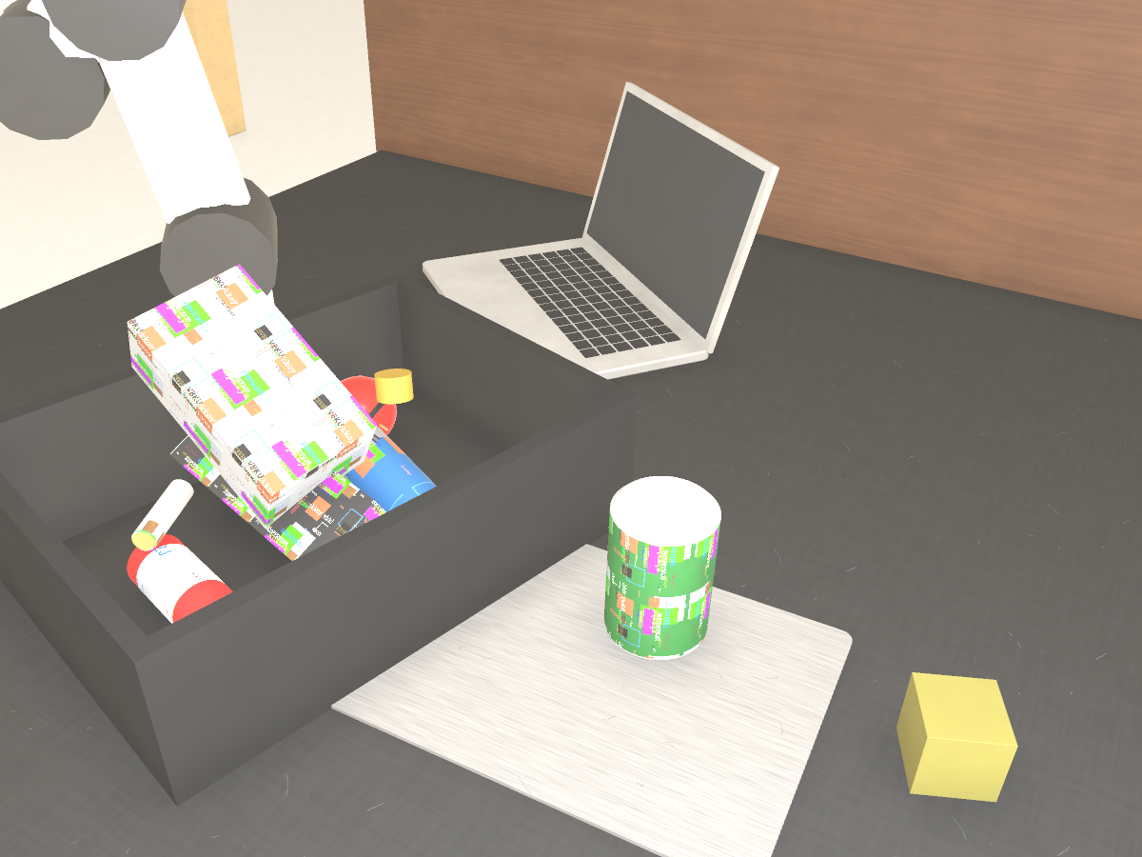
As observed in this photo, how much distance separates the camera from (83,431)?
30.63 inches

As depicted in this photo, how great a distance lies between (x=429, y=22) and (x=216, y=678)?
3.769 ft

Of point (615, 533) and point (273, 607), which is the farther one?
point (615, 533)

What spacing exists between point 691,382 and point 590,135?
54.3 centimetres

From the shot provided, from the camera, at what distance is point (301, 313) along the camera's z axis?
0.88 m

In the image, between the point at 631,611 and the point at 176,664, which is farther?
the point at 631,611

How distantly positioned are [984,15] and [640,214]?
0.43 metres

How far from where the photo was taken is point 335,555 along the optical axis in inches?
24.27

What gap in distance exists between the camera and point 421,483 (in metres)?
0.78

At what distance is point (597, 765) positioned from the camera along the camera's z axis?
0.63 metres

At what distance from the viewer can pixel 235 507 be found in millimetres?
741

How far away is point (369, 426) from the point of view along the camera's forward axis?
70.9cm

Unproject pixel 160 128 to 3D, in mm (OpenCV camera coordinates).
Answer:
(-341, -250, 848)

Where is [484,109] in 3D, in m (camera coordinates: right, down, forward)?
(-0.126, -0.468, 1.496)

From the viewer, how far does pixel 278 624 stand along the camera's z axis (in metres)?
0.60

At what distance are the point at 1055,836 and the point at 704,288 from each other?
2.060 feet
